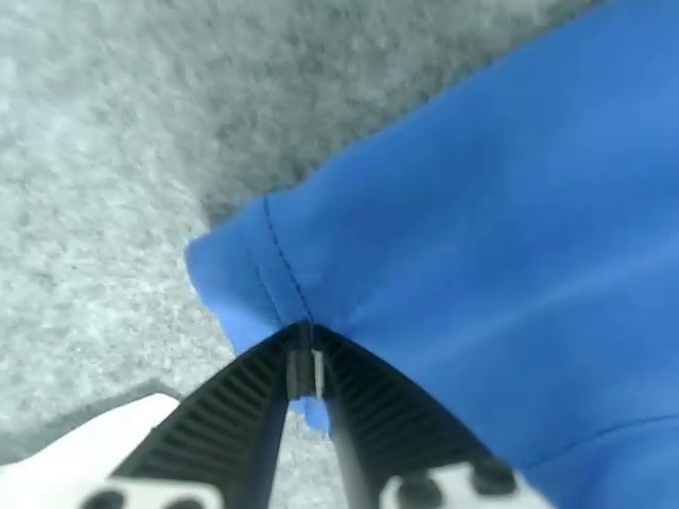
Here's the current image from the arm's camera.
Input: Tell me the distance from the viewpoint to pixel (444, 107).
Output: 12.0 cm
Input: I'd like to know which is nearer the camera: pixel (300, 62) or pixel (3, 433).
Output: pixel (300, 62)
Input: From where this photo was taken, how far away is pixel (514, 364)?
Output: 14.3 cm
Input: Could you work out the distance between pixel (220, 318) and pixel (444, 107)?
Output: 8.3 cm
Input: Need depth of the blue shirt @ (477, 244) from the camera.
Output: 13.0 cm
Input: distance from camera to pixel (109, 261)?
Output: 14.0 cm
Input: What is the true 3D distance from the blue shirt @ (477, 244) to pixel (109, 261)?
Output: 10.5 cm
